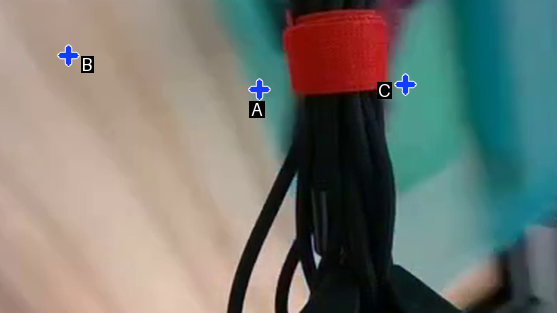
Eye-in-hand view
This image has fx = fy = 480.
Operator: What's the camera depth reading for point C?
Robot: Approximately 26.7 cm
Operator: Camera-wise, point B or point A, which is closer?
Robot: Point B
